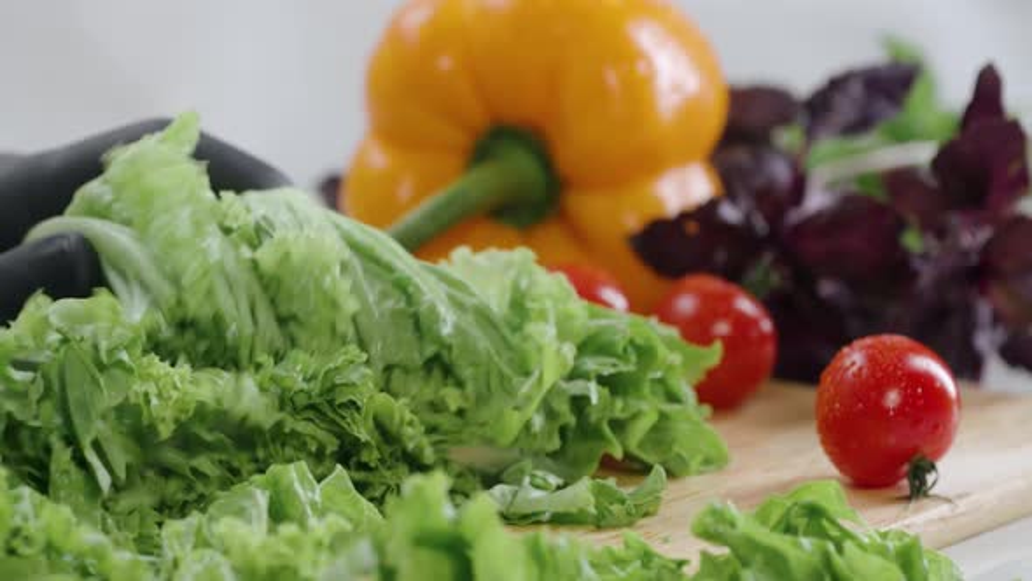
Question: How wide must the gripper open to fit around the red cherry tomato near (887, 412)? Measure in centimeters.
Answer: 3.0 centimetres

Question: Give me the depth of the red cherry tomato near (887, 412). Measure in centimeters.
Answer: 46.1 centimetres

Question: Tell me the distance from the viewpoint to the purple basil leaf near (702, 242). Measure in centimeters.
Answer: 58.9 centimetres

